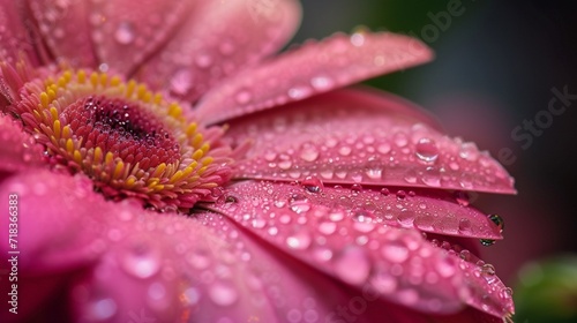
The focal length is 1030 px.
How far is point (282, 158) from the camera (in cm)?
14.1
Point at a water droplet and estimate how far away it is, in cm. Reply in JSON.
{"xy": [141, 262], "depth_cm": 10.2}
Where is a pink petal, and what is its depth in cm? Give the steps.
Position in the image: (362, 248)
Edges: (224, 195), (510, 308)
Size in pixels = √((510 − 224)² + (308 − 195)²) = 308 px
Actual size ≈ 3.3 cm
Depth = focal length × actual size ÷ size in pixels = 1030 × 3.3 ÷ 308 = 11.0 cm
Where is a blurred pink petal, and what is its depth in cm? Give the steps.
Position in the image: (362, 148)
Edges: (231, 129), (506, 171)
Size in pixels = √((506 − 231)² + (171 − 129)²) = 278 px
Actual size ≈ 3.8 cm
Depth = focal length × actual size ÷ size in pixels = 1030 × 3.8 ÷ 278 = 14.1 cm
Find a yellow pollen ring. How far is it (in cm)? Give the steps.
Position in the image: (104, 155)
Edges: (25, 88), (217, 185)
Size in pixels = √((217 − 25)² + (185 − 88)²) = 215 px
Actual size ≈ 2.7 cm
Depth = focal length × actual size ÷ size in pixels = 1030 × 2.7 ÷ 215 = 12.9 cm
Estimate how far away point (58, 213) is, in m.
0.10
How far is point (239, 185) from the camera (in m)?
0.14
